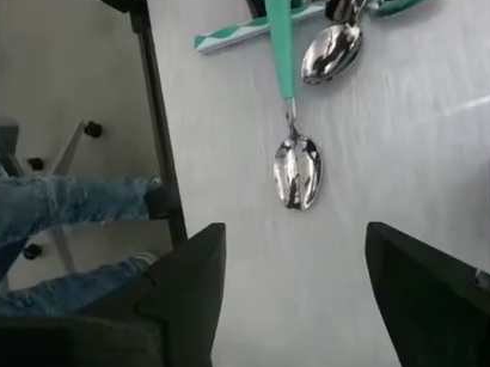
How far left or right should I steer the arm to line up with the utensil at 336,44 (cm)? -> 4.7 right
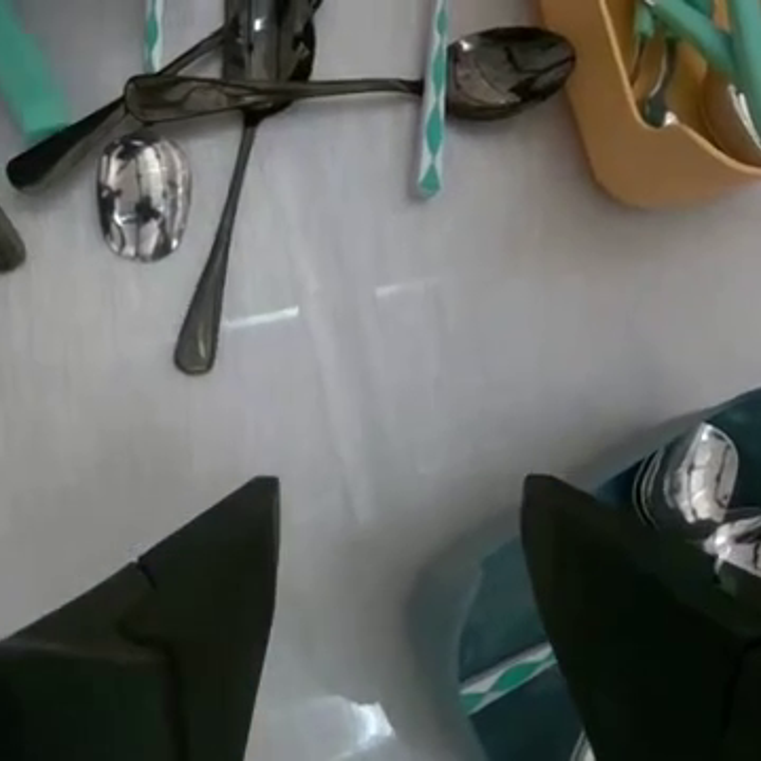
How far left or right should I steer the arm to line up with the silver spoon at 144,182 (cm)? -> 8.8 left
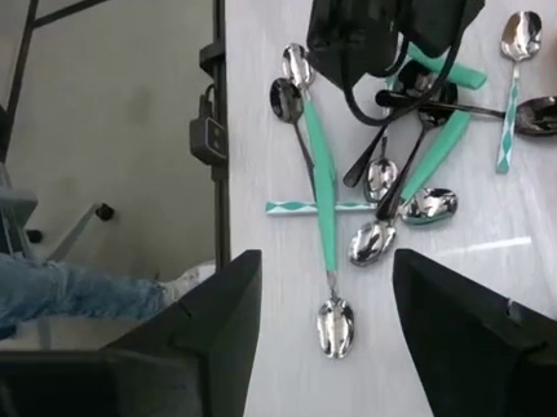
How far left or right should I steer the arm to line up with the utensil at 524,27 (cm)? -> 23.6 right
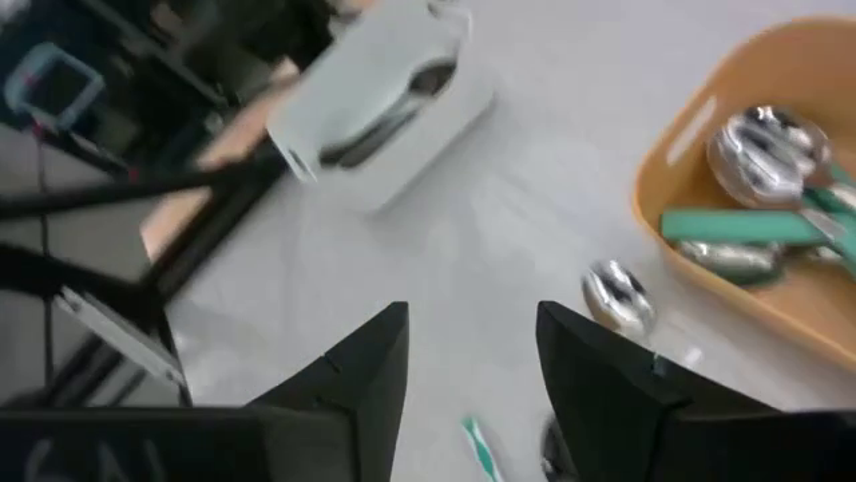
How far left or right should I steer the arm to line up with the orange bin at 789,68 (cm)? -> 19.0 right
